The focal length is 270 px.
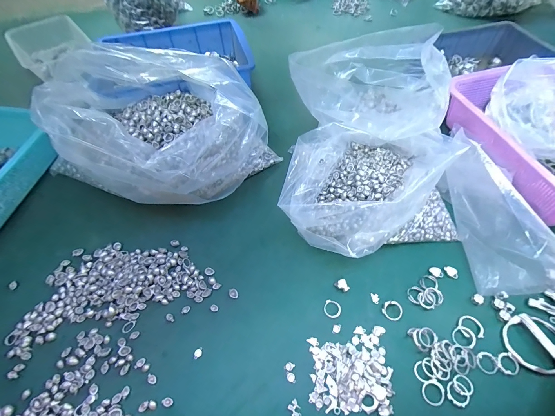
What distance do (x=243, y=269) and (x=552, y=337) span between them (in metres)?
0.375

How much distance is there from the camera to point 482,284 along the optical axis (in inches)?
13.59

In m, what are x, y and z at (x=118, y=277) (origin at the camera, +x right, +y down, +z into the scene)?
(-0.213, 0.094, 0.368)

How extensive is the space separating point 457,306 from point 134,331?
395mm

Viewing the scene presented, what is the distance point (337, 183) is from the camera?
0.367 metres

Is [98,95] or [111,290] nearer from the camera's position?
[111,290]

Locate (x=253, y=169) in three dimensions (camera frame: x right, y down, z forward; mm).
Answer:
(-40, -64, 462)

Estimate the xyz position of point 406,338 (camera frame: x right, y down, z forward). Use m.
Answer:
(0.150, 0.152, 0.318)

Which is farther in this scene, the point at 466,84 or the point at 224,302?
the point at 466,84

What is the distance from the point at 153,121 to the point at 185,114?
5.3 centimetres

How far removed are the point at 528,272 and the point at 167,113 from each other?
1.734ft

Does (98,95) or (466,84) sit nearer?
(98,95)

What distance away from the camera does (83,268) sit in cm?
37.9

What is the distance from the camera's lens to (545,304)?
13.06 inches

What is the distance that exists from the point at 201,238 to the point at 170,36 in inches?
18.00

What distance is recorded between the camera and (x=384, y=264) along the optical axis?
36.9cm

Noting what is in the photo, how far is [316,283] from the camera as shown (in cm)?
36.2

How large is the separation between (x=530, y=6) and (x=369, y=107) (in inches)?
28.90

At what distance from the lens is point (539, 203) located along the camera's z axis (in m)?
0.385

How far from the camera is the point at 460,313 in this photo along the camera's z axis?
331mm

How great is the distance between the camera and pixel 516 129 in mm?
389

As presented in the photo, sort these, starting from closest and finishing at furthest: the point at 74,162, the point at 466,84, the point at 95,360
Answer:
1. the point at 95,360
2. the point at 74,162
3. the point at 466,84

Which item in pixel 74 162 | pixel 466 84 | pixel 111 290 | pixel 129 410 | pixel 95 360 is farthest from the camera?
pixel 466 84
